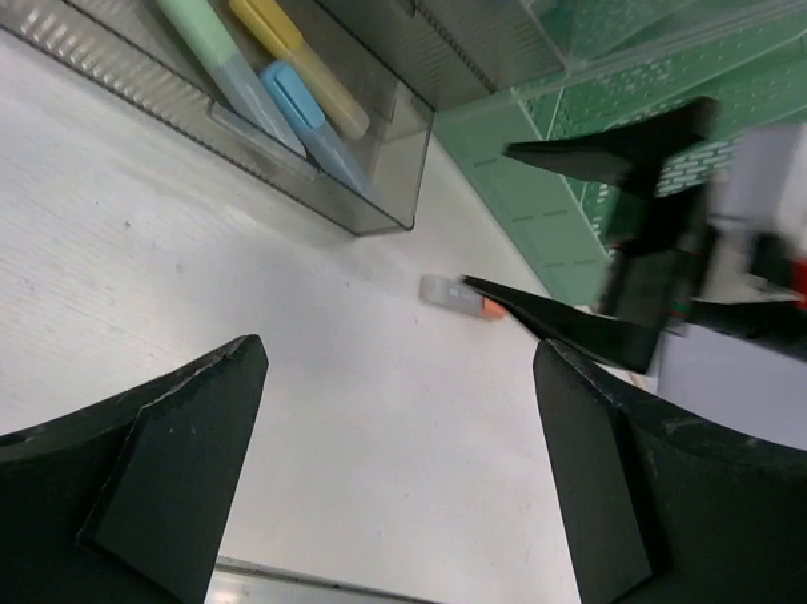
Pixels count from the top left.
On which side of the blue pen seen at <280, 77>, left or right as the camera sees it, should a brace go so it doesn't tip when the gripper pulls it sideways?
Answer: right
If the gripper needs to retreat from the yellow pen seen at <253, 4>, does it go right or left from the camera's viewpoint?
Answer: right
